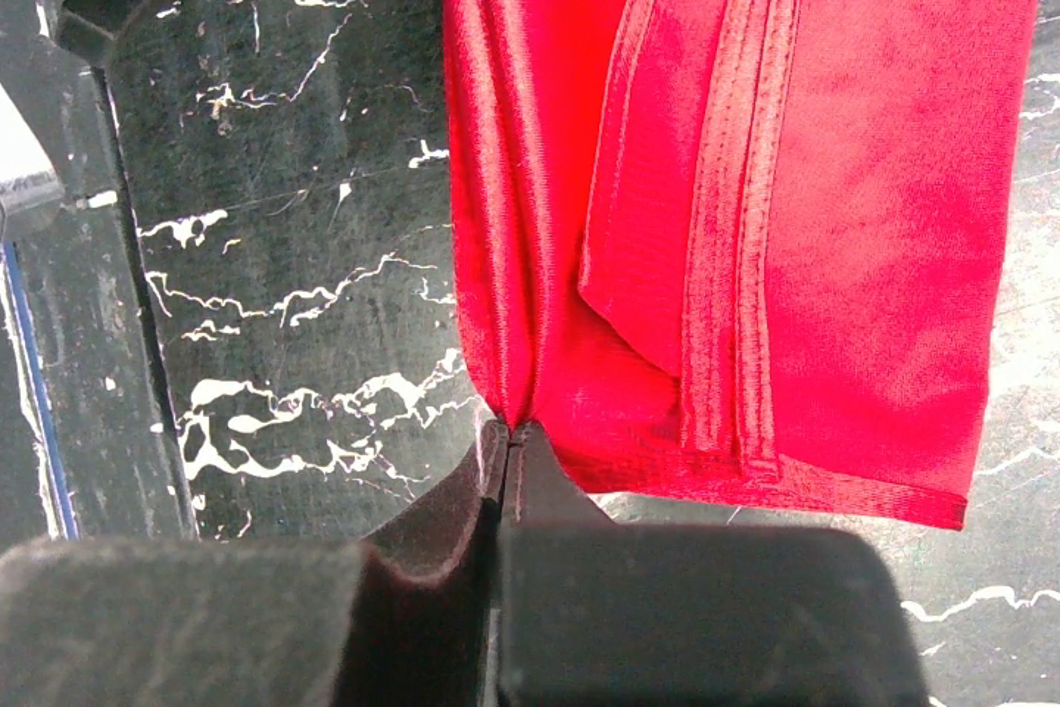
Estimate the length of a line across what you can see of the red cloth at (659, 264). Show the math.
Actual size: about 14.0 cm
Endpoints: (457, 264), (1000, 264)
Size in the image = 1000 - 457 = 543 px
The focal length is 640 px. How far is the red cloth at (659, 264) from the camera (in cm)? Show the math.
Distance = focal length * actual size / size in the image = 640 * 14.0 / 543 = 16.5 cm
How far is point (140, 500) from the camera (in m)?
0.270
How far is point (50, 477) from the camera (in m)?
0.283
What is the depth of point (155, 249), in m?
0.252
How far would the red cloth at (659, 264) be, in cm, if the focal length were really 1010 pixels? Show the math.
Distance = focal length * actual size / size in the image = 1010 * 14.0 / 543 = 26.0 cm
